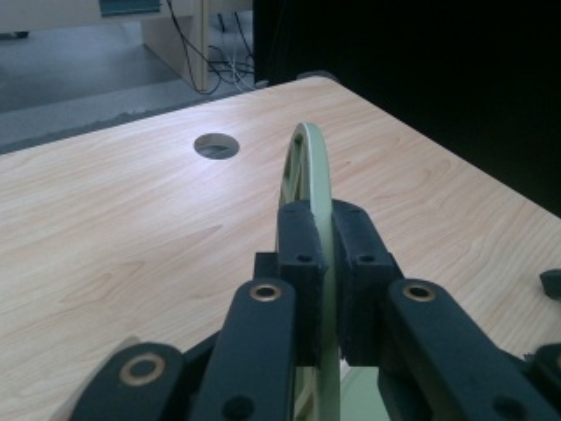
Q: How far does the camera sit from pixel (x=283, y=139)?
A) 9.7 inches
B) 17.5 inches
A: B
Q: Pixel (x=521, y=46) is less than 60 inches from camera, true?
A) No
B) Yes
A: B
Q: I need to know which of pixel (x=411, y=235) and pixel (x=97, y=121) is farther from the camera.
A) pixel (x=411, y=235)
B) pixel (x=97, y=121)
A: B
Q: Is pixel (x=174, y=220) or pixel (x=65, y=327) the nearer one?
A) pixel (x=174, y=220)
B) pixel (x=65, y=327)
A: B
Q: Can you estimate how far pixel (x=216, y=286) is from pixel (x=521, y=46)?
A) 55.7 inches
B) 30.4 inches
C) 16.5 inches
D) 102.1 inches
A: B
Q: Would you say pixel (x=216, y=286) sits under 20 inches away from the camera?
A) No
B) Yes
A: B
